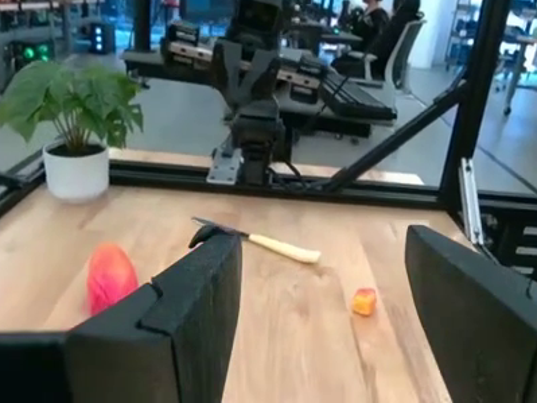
range to the large red-orange oval fruit: 17.5 inches.
the large red-orange oval fruit offset from gripper (L/R): 7.3 inches to the left.
